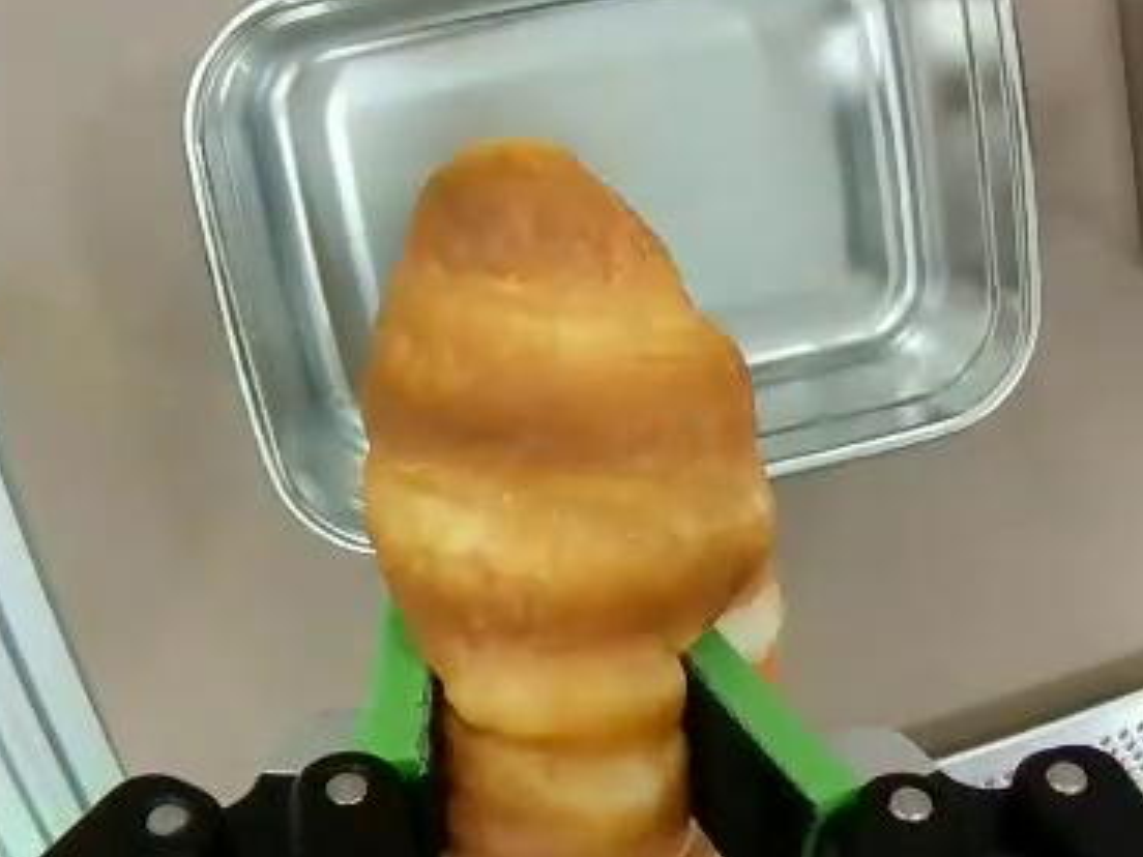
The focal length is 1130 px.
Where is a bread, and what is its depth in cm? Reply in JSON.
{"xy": [569, 504], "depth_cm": 11.3}
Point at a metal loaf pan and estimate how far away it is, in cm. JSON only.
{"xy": [790, 79], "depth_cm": 28.6}
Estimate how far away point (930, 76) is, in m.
0.27
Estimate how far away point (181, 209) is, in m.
0.28
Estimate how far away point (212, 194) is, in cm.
22.6
